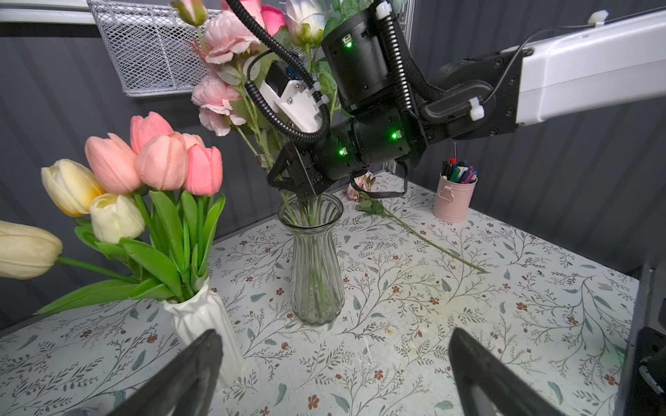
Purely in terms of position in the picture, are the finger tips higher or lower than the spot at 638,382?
higher
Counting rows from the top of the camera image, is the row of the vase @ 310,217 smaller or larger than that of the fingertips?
smaller
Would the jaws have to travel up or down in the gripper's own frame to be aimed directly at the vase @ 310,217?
down
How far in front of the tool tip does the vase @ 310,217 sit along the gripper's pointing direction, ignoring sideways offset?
25.5 cm
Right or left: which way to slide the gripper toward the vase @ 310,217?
left
